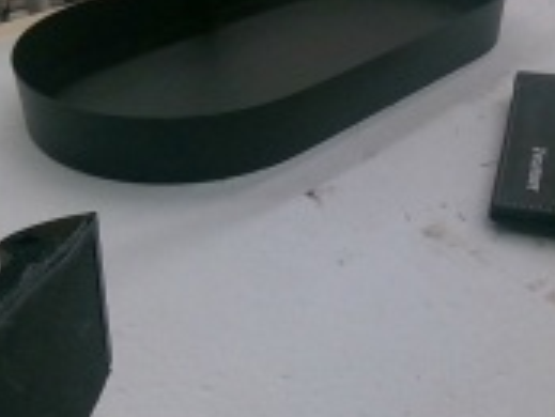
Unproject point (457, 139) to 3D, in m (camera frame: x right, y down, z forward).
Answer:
(0.083, -0.031, 0.317)

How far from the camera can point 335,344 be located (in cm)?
21.3

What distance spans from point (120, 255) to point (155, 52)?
16.8 centimetres

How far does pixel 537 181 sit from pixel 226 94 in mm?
157

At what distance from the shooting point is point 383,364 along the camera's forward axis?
0.676ft

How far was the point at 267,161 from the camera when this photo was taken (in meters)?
0.295

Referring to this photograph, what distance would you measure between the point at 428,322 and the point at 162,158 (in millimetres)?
125

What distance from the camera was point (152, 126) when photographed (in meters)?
0.271

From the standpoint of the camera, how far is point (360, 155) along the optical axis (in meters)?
0.306

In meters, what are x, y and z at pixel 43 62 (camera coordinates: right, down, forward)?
(-0.114, -0.071, 0.346)

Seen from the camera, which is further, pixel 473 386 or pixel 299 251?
pixel 299 251

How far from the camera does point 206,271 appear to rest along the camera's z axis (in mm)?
244

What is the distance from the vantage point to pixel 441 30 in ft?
1.147

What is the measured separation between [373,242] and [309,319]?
0.156ft

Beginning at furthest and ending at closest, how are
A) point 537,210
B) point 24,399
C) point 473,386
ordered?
point 537,210 → point 473,386 → point 24,399

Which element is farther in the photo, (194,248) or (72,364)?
(194,248)

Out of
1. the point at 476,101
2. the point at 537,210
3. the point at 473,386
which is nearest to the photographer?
the point at 473,386

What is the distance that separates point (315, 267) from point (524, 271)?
73 mm

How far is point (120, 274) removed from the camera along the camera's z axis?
0.799 ft

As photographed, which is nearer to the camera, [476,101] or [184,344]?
[184,344]

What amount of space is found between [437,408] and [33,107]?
20.5 cm

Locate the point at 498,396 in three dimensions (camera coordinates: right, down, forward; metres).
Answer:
(0.064, 0.054, 0.195)

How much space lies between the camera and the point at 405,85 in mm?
344
